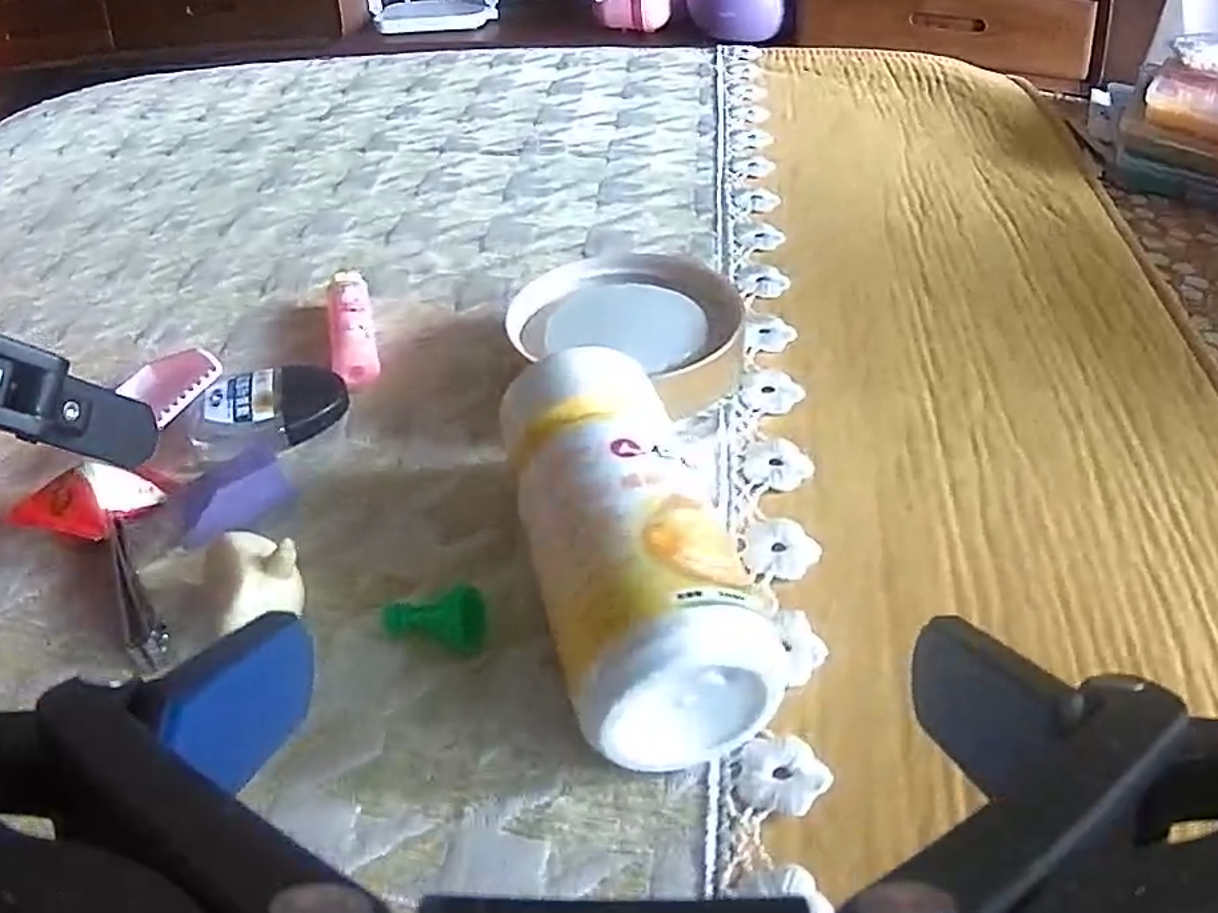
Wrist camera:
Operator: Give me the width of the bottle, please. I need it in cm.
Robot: 4.2 cm
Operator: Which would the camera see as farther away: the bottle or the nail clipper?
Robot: The nail clipper
